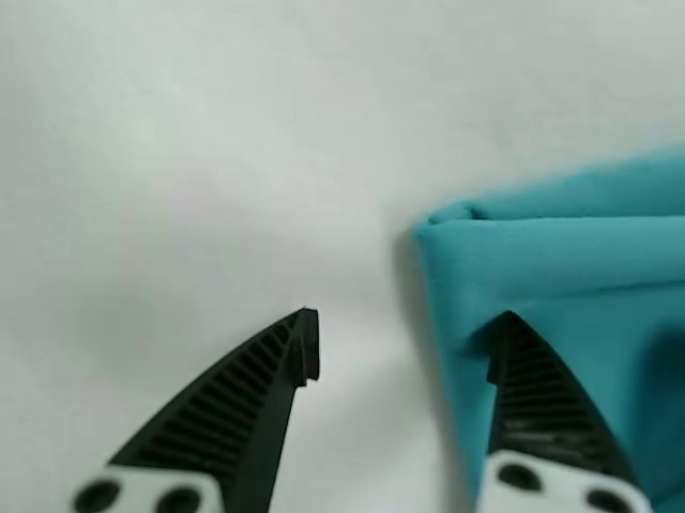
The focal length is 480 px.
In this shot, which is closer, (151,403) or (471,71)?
(471,71)

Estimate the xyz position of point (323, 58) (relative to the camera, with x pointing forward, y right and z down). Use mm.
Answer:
(115, -4, -47)

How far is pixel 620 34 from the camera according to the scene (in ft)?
0.367

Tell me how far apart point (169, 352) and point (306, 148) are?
7.2 centimetres

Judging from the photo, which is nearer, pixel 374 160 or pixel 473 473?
pixel 374 160

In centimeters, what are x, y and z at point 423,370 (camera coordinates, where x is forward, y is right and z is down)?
(14.1, 2.4, 3.3)

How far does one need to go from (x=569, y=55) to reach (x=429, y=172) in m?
0.041

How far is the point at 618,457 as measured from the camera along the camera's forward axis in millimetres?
79

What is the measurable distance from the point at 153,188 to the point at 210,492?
0.266 feet

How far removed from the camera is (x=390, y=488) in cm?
15.6

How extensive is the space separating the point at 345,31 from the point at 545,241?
7.1 cm

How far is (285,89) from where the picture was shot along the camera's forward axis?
0.117m

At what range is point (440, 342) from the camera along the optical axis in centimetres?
13.5

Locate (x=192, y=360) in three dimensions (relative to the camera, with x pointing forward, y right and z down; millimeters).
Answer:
(142, -44, 30)

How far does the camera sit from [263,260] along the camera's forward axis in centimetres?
13.1

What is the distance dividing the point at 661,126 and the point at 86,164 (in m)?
0.144

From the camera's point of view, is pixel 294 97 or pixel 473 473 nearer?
pixel 294 97

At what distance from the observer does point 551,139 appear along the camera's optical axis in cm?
12.0

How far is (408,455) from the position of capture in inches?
5.96

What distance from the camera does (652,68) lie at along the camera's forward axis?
114 millimetres

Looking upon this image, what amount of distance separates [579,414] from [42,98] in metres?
0.139
